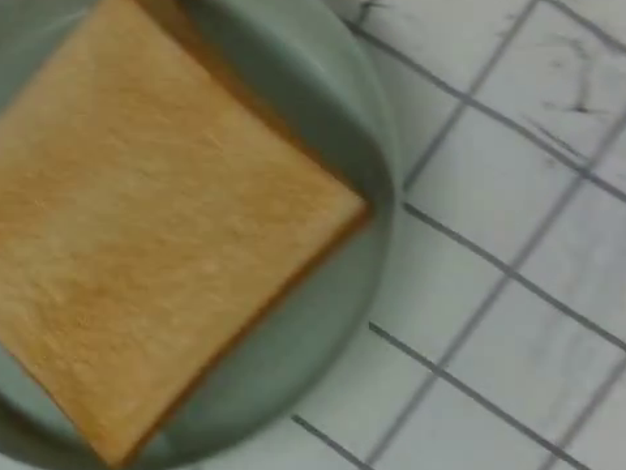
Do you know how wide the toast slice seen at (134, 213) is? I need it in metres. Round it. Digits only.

0.11

